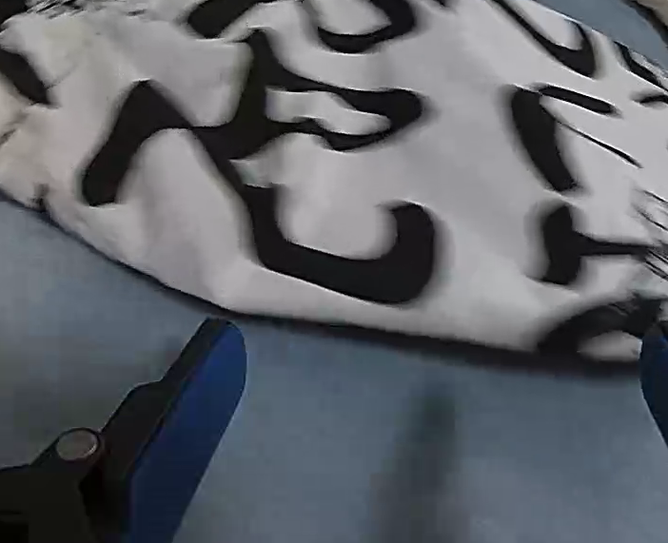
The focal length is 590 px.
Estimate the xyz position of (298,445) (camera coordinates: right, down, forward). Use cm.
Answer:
(-1.1, 4.8, 15.8)

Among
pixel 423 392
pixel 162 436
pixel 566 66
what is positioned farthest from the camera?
pixel 566 66

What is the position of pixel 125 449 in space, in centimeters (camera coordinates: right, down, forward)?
(-3.1, 2.7, 8.0)

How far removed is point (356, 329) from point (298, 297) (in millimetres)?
28

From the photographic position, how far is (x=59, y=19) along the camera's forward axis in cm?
15.9

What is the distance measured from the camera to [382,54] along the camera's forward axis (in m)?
0.201

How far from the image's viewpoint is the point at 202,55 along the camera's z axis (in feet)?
0.577

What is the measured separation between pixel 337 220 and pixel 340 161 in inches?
0.85

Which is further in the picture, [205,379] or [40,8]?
[40,8]

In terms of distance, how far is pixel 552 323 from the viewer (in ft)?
0.528

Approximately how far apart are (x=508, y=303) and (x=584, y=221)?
0.042 meters

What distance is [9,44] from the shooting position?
0.489 ft

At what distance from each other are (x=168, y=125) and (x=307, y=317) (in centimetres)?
6.6

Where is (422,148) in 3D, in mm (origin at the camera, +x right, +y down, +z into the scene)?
(28, -39, 182)

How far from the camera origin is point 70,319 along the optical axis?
14.6 centimetres

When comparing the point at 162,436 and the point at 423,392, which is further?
the point at 423,392

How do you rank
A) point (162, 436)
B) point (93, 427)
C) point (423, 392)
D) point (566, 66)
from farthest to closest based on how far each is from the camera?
point (566, 66) → point (423, 392) → point (93, 427) → point (162, 436)

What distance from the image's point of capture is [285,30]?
19.4 cm

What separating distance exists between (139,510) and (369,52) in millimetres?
173

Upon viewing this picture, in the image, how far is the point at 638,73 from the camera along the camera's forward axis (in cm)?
28.5

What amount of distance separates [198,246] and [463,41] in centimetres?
13.8

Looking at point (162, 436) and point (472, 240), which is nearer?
point (162, 436)

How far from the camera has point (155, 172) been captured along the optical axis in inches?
6.06
